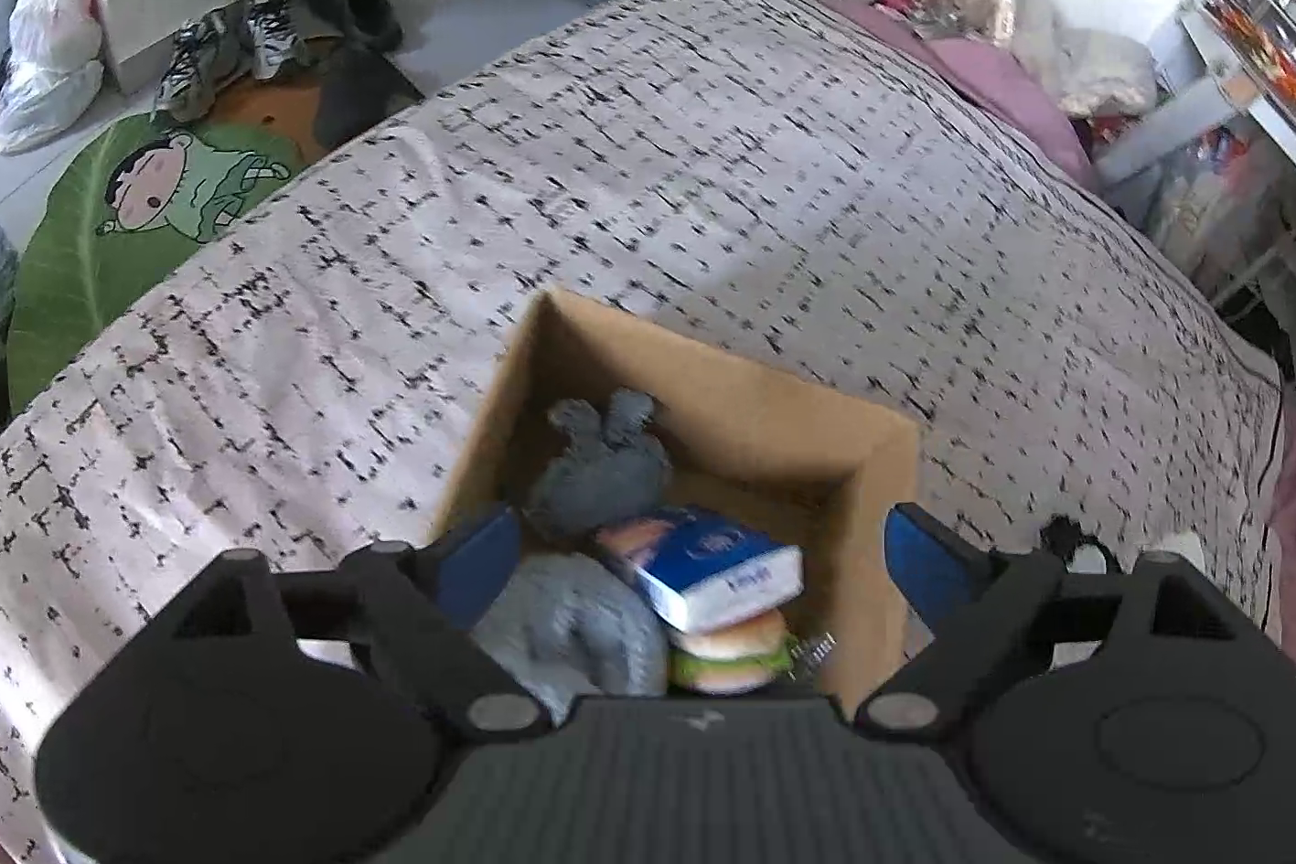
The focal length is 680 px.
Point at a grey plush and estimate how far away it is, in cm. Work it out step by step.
Position in the image: (611, 476)
Edge pixels: (575, 399), (605, 524)
Span in pixels = sqrt((605 - 575)^2 + (524 - 399)^2) = 129 px
Real span: about 5.1 cm
Depth = focal length * real span / span in pixels = 680 * 5.1 / 129 = 26.9 cm
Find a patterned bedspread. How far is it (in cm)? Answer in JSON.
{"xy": [712, 159], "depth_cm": 45.6}
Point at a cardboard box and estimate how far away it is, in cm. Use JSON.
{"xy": [809, 464], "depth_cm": 29.0}
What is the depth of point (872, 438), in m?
0.265
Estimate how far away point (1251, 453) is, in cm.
50.5
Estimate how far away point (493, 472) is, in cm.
24.3
